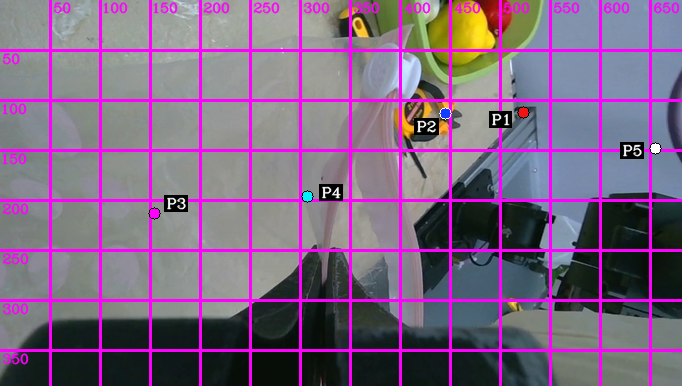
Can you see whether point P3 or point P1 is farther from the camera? point P1
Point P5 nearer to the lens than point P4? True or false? false
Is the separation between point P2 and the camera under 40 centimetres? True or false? false
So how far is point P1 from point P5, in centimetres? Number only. 22.2
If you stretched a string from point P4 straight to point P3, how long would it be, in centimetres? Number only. 14.3
